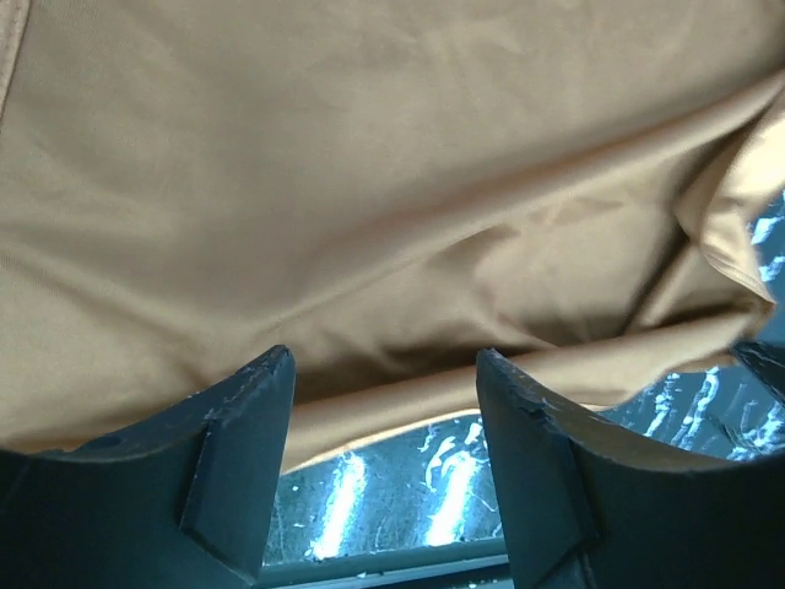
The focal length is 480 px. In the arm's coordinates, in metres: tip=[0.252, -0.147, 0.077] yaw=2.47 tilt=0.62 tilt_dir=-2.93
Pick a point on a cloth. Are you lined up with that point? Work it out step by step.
Cloth: at (388, 189)
Spot straight below the gripper: (324, 285)
Error right in the picture ~ 0.030 m
Error up in the picture ~ 0.039 m
Picture right, in the arm's axes = (cos(yaw), sin(yaw)) = (cos(2.47), sin(2.47)) = (-0.783, 0.622)
Picture up, in the arm's axes = (-sin(yaw), cos(yaw)) = (-0.622, -0.783)
Move = error right * picture right + error up * picture up = 0.030 * (-0.783, 0.622) + 0.039 * (-0.622, -0.783) = (-0.048, -0.012) m
New position = tip + move = (0.252, -0.147) + (-0.048, -0.012) = (0.204, -0.159) m
Distance to move = sqrt((-0.048)**2 + (-0.012)**2) = 0.049 m
Lined up (within 0.02 m)? 0.049 >= 0.02, so no
